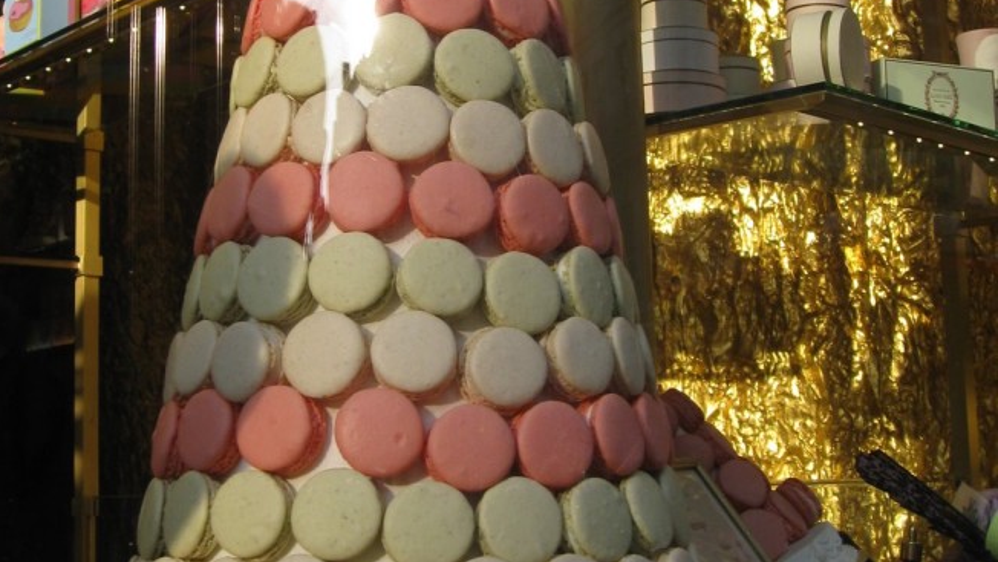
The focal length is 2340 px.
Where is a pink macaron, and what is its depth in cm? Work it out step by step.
Position in the image: (380, 434)
Edges: (349, 395), (410, 467)
Apparent size = √((410 - 349)² + (467 - 395)²) = 94 px
Actual size ≈ 4.9 cm
Distance from the camera = focal length × actual size / apparent size = 2340 × 4.9 / 94 = 122.0 cm
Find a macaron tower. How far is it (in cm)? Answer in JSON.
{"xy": [412, 340], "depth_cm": 122.5}
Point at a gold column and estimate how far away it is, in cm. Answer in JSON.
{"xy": [86, 379], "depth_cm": 144.6}
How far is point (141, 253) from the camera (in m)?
1.445
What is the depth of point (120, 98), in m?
1.509
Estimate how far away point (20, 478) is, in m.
1.445
